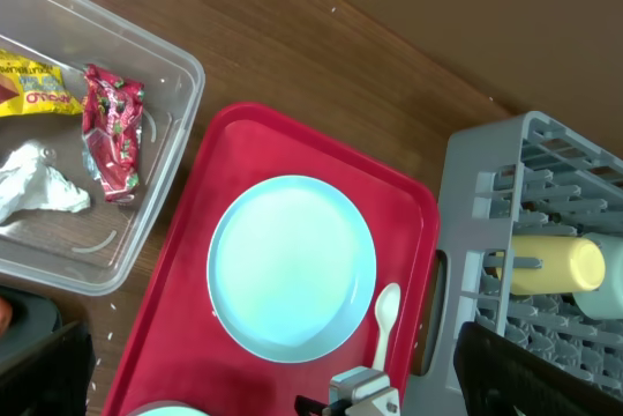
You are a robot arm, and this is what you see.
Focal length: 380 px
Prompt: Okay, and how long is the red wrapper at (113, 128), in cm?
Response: Around 10.9 cm

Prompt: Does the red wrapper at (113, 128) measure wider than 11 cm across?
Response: No

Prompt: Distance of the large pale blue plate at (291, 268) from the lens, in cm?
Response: Around 39.2 cm

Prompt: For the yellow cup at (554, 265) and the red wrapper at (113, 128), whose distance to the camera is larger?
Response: The yellow cup

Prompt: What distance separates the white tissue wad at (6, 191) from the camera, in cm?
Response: Around 29.5 cm

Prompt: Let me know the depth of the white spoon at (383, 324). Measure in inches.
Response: Around 16.5 in

